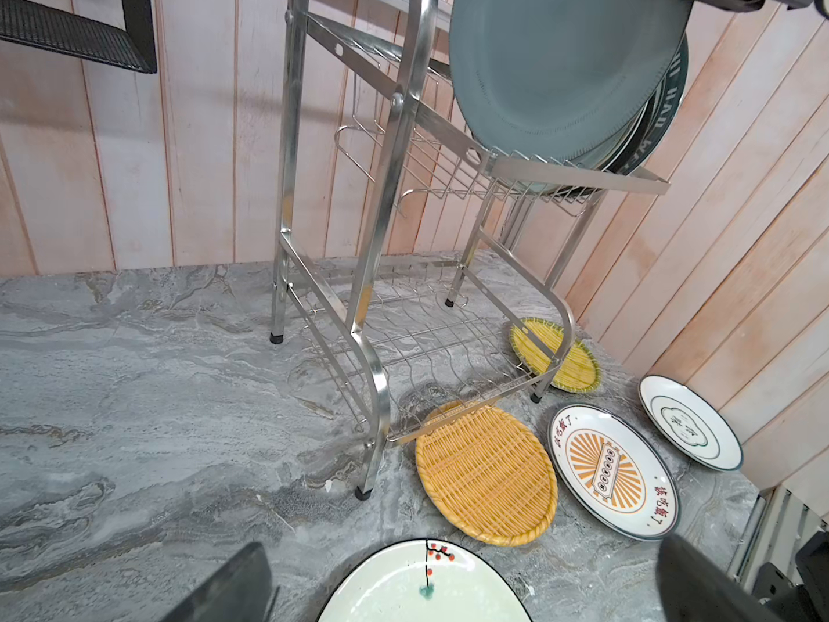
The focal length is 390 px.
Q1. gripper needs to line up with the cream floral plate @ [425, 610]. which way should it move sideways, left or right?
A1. Left

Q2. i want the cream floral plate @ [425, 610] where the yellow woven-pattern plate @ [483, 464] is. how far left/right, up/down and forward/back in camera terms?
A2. Right by 5.7 centimeters, then up by 7.9 centimeters, then forward by 12.8 centimeters

